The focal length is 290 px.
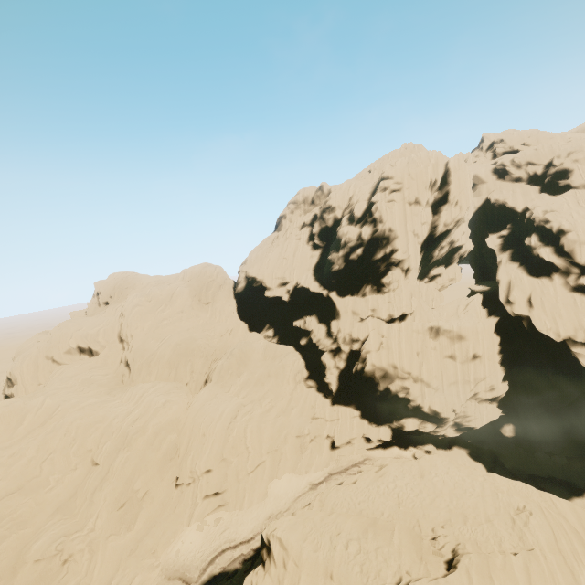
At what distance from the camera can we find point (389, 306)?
129 ft

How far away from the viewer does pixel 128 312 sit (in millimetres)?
47688

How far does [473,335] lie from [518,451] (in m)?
16.4

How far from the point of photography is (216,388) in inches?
1580

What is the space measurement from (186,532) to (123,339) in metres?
28.9

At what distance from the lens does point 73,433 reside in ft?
102

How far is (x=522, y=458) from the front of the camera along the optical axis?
3697 centimetres

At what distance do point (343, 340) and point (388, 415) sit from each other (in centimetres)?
1198

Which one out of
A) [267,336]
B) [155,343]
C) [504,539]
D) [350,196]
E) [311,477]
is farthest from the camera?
[267,336]

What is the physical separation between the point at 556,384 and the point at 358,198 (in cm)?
3445

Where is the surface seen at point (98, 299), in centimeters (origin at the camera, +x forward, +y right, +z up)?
(5931, -3939, -139)

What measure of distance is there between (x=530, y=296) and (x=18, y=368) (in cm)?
7457

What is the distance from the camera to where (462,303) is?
43.5 meters

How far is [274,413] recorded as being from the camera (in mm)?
39438

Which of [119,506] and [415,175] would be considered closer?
[119,506]

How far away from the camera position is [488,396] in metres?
37.0

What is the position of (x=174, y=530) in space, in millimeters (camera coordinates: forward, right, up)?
(30016, -12147, -24435)

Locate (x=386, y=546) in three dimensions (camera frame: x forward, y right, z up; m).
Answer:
(16.47, 5.28, -14.28)

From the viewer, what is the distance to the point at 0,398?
52562 mm

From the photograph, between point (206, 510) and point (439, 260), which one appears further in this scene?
point (439, 260)

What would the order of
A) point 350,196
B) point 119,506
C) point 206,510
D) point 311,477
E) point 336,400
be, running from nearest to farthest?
point 119,506
point 206,510
point 311,477
point 336,400
point 350,196

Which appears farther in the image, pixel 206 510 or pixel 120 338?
pixel 120 338

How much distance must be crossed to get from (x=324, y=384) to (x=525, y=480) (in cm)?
2620
